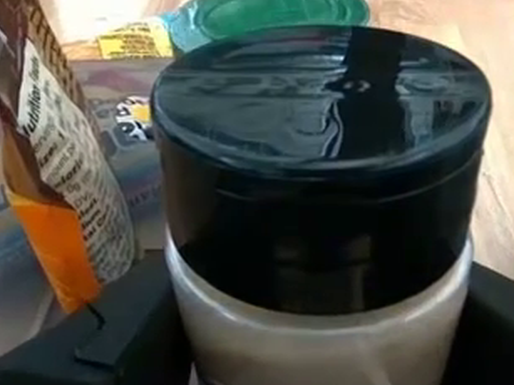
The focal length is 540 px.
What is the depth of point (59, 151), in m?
0.115
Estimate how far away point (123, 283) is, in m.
0.082
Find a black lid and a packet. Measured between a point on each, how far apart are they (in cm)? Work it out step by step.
Black lid: at (320, 119), depth ≈ 6.4 cm
Packet: at (64, 193), depth ≈ 11.6 cm
Gap in the image plane ≈ 4.9 cm
Depth gap = 11.6 - 6.4 = 5.2 cm
Distance = √(gap in the image plane² + depth gap²) = √(4.9² + 5.2²) = 7.1 cm
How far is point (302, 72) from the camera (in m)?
0.075
